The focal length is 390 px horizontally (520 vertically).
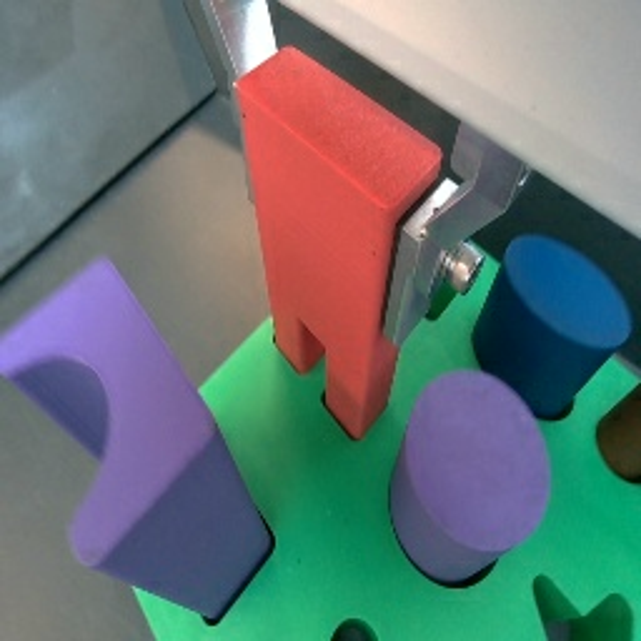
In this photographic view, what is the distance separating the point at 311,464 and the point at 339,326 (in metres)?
0.07

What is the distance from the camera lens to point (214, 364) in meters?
0.27

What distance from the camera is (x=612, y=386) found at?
0.20m

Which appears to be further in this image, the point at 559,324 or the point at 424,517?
the point at 559,324

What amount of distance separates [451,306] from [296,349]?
3.67 inches

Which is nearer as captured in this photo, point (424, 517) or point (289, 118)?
point (289, 118)

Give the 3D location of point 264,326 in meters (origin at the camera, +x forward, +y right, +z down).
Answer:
(0.221, -0.028, 0.003)

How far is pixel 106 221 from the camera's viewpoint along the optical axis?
0.33 m

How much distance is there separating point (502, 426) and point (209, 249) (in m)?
0.24

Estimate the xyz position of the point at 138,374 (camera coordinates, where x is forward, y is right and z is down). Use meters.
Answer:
(0.097, -0.043, 0.010)

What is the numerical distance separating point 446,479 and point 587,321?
0.266 ft

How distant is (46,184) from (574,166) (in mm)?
371

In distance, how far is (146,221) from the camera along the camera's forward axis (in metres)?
0.33

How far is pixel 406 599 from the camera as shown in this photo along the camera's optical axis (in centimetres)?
16.2

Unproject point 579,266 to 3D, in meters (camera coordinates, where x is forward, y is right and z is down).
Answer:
(0.169, 0.117, -0.018)

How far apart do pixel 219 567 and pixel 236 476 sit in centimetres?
3.9

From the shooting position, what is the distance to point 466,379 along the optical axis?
0.15m

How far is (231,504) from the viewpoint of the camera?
115mm

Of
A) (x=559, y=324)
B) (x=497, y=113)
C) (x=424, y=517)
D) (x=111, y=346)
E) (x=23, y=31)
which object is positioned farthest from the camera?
(x=23, y=31)

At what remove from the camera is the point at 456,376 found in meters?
0.15

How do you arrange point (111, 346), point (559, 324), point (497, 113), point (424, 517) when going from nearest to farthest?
point (497, 113)
point (111, 346)
point (424, 517)
point (559, 324)

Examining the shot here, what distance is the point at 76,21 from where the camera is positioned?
33.5cm

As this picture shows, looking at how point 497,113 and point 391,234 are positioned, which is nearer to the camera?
point 497,113
